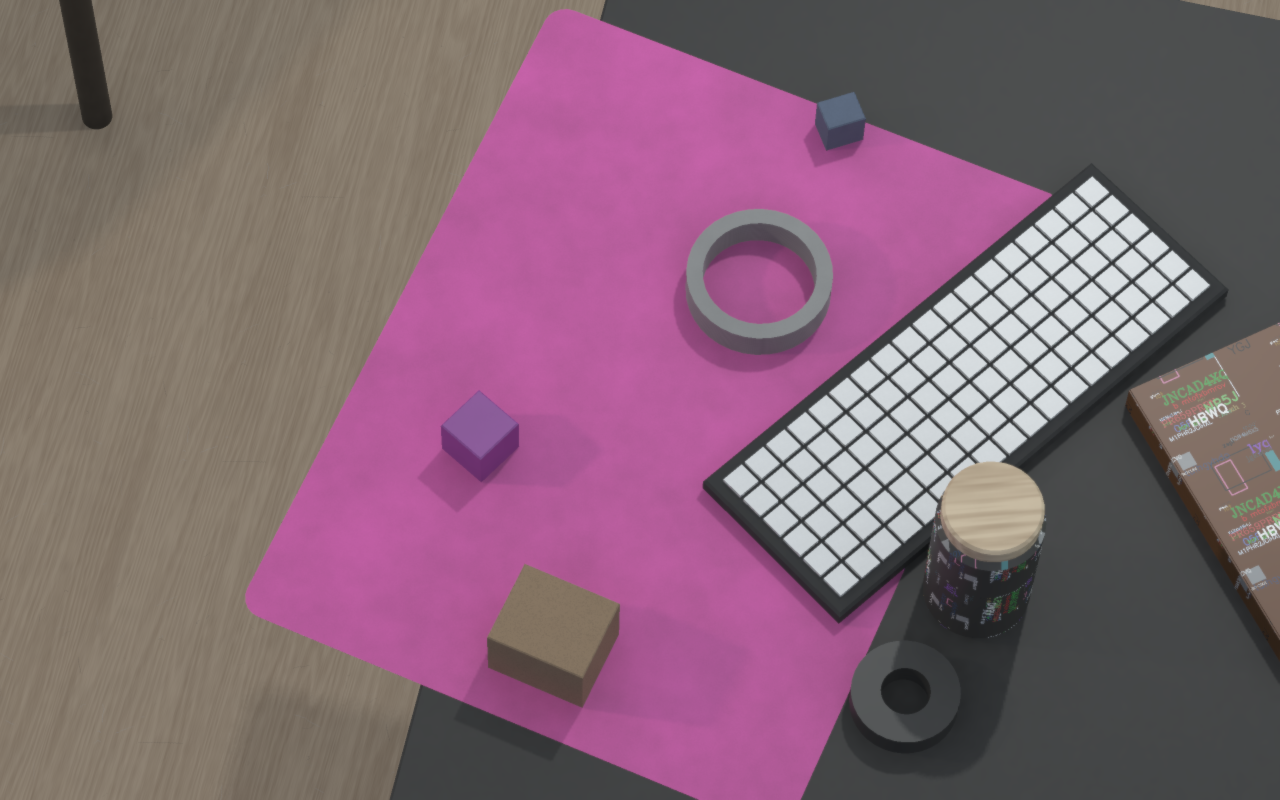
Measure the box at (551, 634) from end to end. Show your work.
Real span ≈ 7.4 cm
Endpoints: (500, 612), (606, 658)
Span in the image = √((606 − 500)² + (658 − 612)²) = 116 px
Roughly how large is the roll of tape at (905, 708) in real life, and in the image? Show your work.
Real span ≈ 7.3 cm
Endpoints: (905, 641), (905, 752)
Span in the image = 752 − 641 = 111 px
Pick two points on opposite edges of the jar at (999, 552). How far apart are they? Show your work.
Real span ≈ 6.8 cm
Endpoints: (931, 539), (1038, 560)
Span in the image = √((1038 − 931)² + (560 − 539)²) = 109 px
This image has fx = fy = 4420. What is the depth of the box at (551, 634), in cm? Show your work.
Distance from the camera = focal length × real span / span in the image = 4420 × 7.4 / 116 = 282.0 cm
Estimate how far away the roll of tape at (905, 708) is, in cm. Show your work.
Distance from the camera = focal length × real span / span in the image = 4420 × 7.3 / 111 = 290.7 cm
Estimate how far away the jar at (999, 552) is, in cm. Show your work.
Distance from the camera = focal length × real span / span in the image = 4420 × 6.8 / 109 = 275.7 cm
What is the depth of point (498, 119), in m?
3.015
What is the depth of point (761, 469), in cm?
288.2
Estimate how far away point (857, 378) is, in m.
2.913
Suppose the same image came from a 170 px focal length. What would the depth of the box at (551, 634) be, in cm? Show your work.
Distance from the camera = focal length × real span / span in the image = 170 × 7.4 / 116 = 10.8 cm
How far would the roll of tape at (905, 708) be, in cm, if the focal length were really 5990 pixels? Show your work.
Distance from the camera = focal length × real span / span in the image = 5990 × 7.3 / 111 = 393.9 cm
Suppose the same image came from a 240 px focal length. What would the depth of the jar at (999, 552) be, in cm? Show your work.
Distance from the camera = focal length × real span / span in the image = 240 × 6.8 / 109 = 15.0 cm
